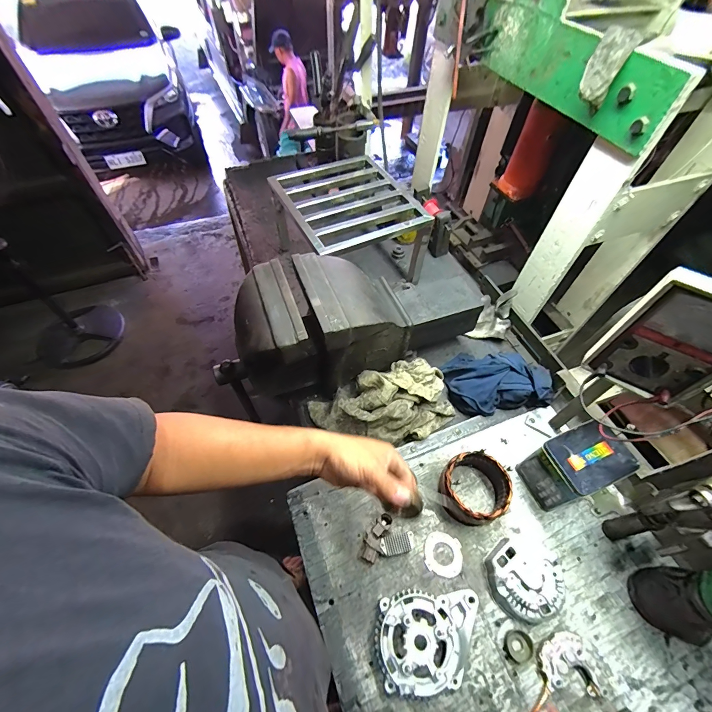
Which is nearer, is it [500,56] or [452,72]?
[500,56]

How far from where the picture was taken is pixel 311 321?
2.341 feet

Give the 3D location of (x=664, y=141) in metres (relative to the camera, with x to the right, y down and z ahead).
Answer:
(0.759, -0.528, 0.835)

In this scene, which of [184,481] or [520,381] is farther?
[520,381]

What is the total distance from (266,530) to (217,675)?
129.4 centimetres

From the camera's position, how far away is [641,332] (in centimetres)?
43.1

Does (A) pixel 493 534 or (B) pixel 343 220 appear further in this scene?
(B) pixel 343 220

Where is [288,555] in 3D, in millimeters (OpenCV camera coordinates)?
(-267, 792, 1351)

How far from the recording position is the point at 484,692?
484mm

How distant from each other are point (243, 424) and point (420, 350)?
502 millimetres

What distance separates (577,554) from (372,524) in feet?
1.172

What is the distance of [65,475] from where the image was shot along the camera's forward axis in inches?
8.57

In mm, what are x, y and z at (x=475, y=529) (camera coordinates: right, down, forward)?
(213, 308, 603)

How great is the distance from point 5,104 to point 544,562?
2.128 metres

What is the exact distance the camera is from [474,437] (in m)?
0.705

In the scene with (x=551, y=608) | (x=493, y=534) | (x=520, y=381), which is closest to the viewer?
(x=551, y=608)

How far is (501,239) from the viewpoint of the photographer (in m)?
1.270

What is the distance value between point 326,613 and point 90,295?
7.515 feet

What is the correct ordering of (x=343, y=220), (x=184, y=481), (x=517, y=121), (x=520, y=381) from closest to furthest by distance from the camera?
(x=184, y=481) < (x=520, y=381) < (x=343, y=220) < (x=517, y=121)

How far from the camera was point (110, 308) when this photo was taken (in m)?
1.901

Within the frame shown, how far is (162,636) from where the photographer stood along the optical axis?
0.209m

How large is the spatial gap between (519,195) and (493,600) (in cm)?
106.9

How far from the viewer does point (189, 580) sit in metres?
0.253
